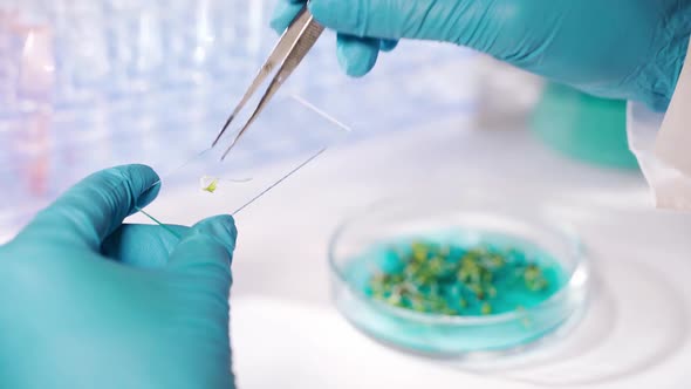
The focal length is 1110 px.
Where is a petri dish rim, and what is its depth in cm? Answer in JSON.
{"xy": [465, 320], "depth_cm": 35.7}
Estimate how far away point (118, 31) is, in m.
0.41
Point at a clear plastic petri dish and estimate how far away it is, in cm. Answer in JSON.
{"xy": [458, 231], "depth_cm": 44.2}
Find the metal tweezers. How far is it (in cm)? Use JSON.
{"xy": [278, 56], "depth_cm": 35.0}
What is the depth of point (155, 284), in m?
0.29
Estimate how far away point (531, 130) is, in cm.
51.5
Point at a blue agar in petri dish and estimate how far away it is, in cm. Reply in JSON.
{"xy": [466, 320], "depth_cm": 35.7}
